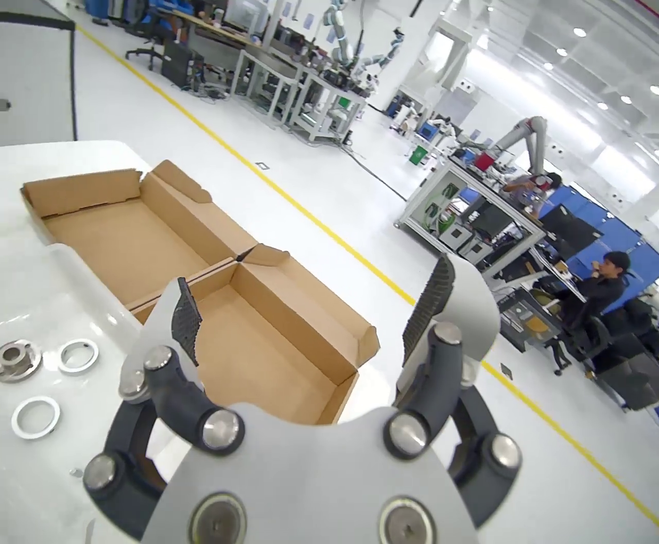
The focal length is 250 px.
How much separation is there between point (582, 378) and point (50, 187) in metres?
4.43

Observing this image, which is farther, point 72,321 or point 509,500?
point 509,500

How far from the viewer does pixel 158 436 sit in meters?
0.32

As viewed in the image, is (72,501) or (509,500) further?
(509,500)

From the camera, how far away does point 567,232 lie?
237.4 centimetres

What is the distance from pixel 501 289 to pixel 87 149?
3279 mm

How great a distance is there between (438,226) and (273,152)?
7.058 feet

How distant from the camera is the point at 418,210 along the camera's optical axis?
2.95m

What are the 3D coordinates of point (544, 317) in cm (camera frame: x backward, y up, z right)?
(-225.5, -51.6, 219.5)

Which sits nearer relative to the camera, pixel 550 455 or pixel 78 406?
pixel 78 406

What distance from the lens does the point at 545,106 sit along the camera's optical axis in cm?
489.4

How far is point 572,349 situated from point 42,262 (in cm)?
426.7

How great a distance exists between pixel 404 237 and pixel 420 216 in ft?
1.10

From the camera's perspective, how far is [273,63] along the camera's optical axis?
3.31m

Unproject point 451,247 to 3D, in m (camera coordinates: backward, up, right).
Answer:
(-2.856, 0.185, 1.566)

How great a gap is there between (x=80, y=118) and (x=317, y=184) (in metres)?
2.08

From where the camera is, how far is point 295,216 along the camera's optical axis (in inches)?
84.84

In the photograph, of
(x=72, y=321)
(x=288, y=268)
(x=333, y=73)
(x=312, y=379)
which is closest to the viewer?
(x=72, y=321)

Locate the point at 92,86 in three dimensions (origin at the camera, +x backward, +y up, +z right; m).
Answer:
(-2.118, 1.621, -2.049)

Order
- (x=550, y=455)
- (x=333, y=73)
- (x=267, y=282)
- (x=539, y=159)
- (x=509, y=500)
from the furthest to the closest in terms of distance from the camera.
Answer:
(x=333, y=73)
(x=539, y=159)
(x=550, y=455)
(x=509, y=500)
(x=267, y=282)

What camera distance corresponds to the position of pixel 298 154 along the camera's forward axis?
321.9cm

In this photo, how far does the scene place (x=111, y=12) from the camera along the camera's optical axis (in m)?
3.63

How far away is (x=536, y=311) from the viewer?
226.5cm
